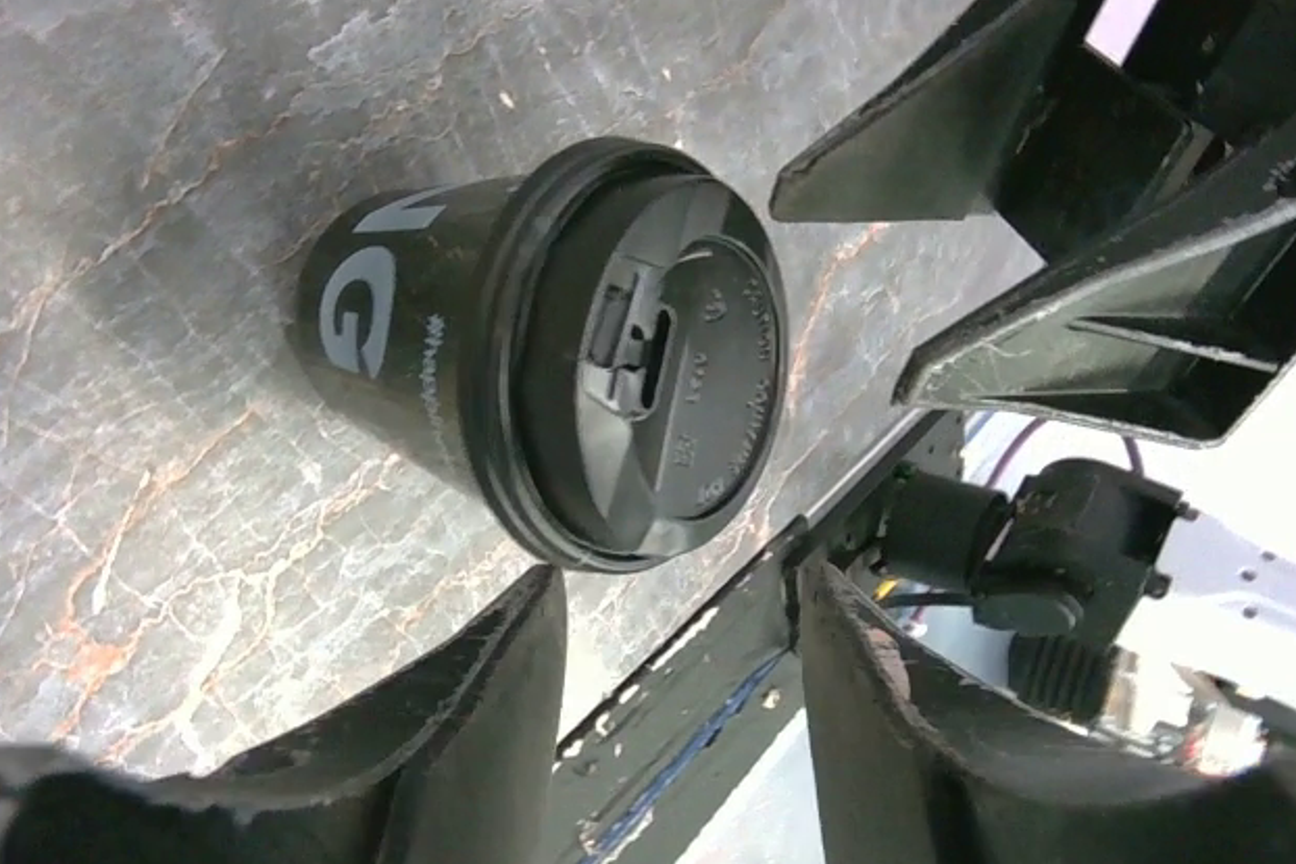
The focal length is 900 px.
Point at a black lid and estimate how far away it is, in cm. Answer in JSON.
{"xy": [649, 373], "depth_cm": 16.9}
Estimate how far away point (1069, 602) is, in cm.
42.4
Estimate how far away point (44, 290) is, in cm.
18.3
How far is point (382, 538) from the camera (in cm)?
26.3
